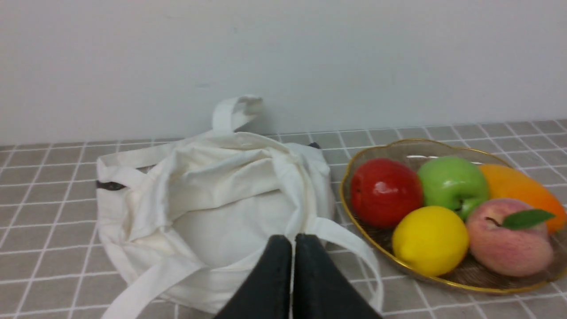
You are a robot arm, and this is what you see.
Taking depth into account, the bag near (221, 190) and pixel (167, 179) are 8.5 cm apart.
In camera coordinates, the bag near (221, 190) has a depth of 47.6 cm.
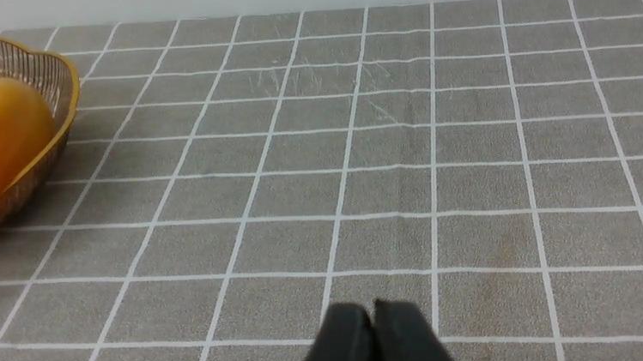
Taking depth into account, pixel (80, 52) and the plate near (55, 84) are 11.5 cm apart.
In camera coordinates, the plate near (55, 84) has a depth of 46.4 cm.
